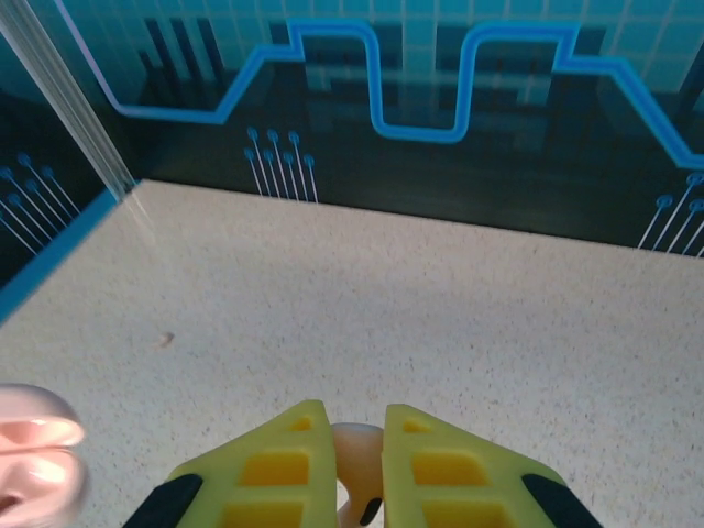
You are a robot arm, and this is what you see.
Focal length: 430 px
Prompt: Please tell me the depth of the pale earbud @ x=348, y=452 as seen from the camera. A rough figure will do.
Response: 0.09 meters.

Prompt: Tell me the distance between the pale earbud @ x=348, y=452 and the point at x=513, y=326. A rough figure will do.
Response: 0.51 meters.

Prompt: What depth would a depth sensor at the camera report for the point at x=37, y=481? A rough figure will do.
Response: 0.13 meters.

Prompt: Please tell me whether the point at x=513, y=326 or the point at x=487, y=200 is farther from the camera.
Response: The point at x=487, y=200.

